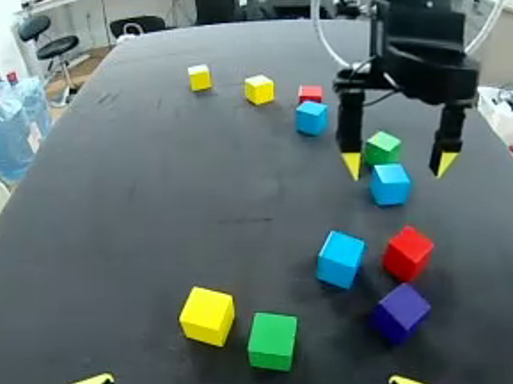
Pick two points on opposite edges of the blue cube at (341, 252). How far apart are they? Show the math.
True size ≈ 4.2 cm
Edges: (330, 284), (348, 235)
Size in pixels = √((348 − 330)² + (284 − 235)²) = 52 px
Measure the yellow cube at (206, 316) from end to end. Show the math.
True size ≈ 3.7 cm
Edges: (200, 339), (214, 291)
Size in pixels = √((214 − 200)² + (339 − 291)²) = 50 px
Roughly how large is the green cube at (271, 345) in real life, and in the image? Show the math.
True size ≈ 3.9 cm
Edges: (268, 369), (275, 314)
Size in pixels = √((275 − 268)² + (369 − 314)²) = 55 px
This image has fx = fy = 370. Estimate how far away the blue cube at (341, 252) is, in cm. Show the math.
Distance from the camera = focal length × true size ÷ size in pixels = 370 × 4.2 ÷ 52 = 29.9 cm
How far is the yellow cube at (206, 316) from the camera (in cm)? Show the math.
Distance from the camera = focal length × true size ÷ size in pixels = 370 × 3.7 ÷ 50 = 27.4 cm
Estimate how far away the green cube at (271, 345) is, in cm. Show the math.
Distance from the camera = focal length × true size ÷ size in pixels = 370 × 3.9 ÷ 55 = 26.2 cm
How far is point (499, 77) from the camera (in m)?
1.620
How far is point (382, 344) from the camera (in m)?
0.268
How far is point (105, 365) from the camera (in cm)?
26.9
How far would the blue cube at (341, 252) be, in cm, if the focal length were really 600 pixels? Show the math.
Distance from the camera = focal length × true size ÷ size in pixels = 600 × 4.2 ÷ 52 = 48.5 cm
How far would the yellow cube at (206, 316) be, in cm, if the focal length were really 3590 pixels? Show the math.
Distance from the camera = focal length × true size ÷ size in pixels = 3590 × 3.7 ÷ 50 = 265.7 cm
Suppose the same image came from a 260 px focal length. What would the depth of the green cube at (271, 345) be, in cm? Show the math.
Distance from the camera = focal length × true size ÷ size in pixels = 260 × 3.9 ÷ 55 = 18.4 cm
